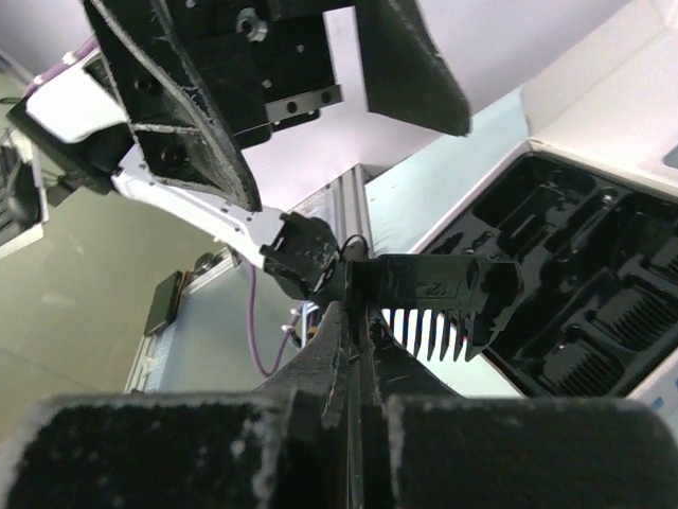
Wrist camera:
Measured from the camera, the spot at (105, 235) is 128.9 centimetres away.
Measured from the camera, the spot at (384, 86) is 21.9 centimetres away.
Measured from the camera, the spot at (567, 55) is 47.7 centimetres away.
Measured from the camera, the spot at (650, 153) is 39.0 centimetres away.
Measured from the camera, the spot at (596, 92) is 48.6 centimetres away.
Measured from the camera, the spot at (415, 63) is 19.3 centimetres away.
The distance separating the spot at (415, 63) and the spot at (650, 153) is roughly 31.4 centimetres.
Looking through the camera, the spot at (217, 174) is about 17.6 centimetres away.
